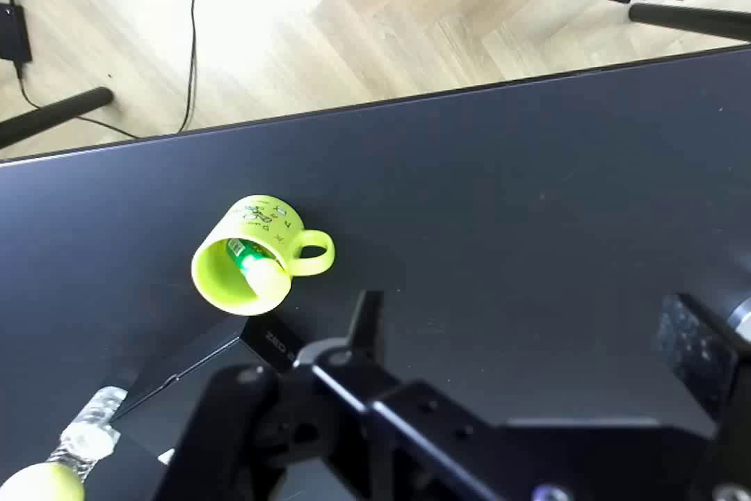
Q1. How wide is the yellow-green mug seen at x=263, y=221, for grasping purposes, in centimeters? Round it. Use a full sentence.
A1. The real width of the yellow-green mug seen at x=263, y=221 is roughly 9 centimetres.

